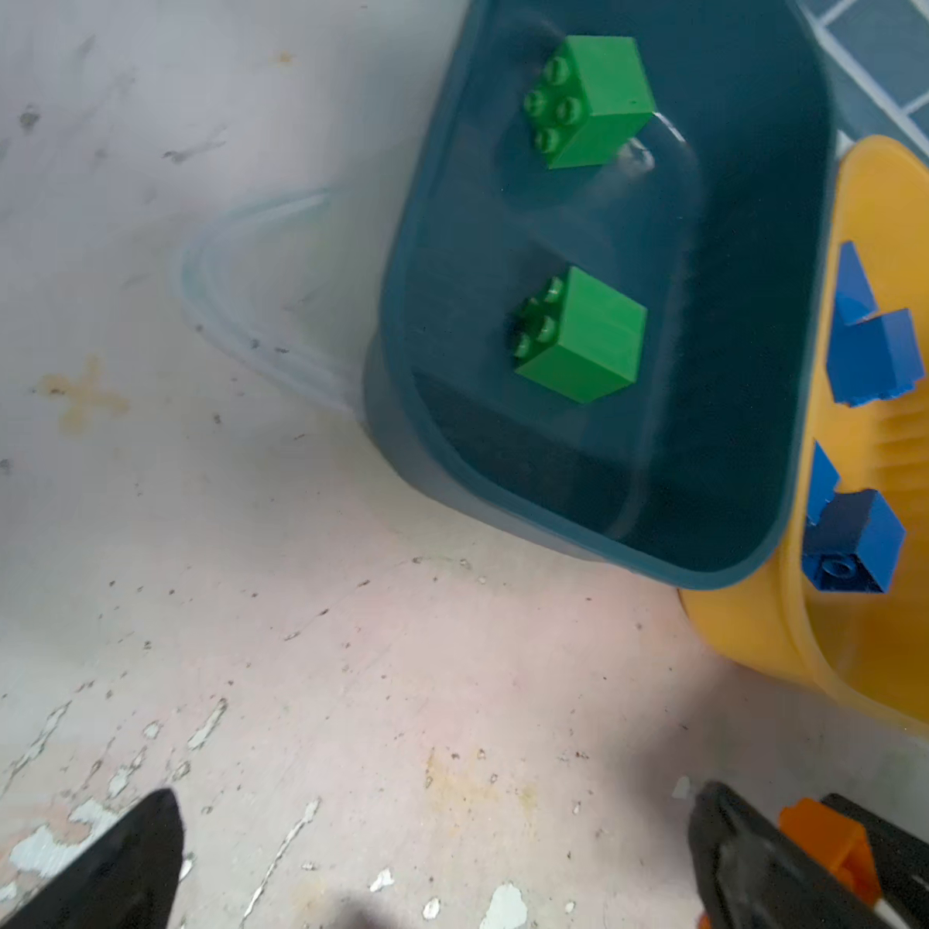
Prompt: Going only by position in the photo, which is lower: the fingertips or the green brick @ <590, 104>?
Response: In the photo, the fingertips appear lower than the green brick @ <590, 104>.

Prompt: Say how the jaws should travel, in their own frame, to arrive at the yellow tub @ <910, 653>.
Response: Shift 248 mm to the right, 97 mm down and 144 mm forward.

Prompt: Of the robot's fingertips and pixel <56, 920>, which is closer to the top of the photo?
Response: The robot's fingertips are closer to the top edge than pixel <56, 920>.

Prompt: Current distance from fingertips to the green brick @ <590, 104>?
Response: That's about 242 mm.

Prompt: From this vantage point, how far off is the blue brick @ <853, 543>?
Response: It's roughly 255 mm from the lens.

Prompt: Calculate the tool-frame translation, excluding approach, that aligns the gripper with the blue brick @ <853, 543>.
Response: In gripper coordinates, pointing the fingers straight at the blue brick @ <853, 543> calls for a shift of 207 mm to the right and 43 mm down.

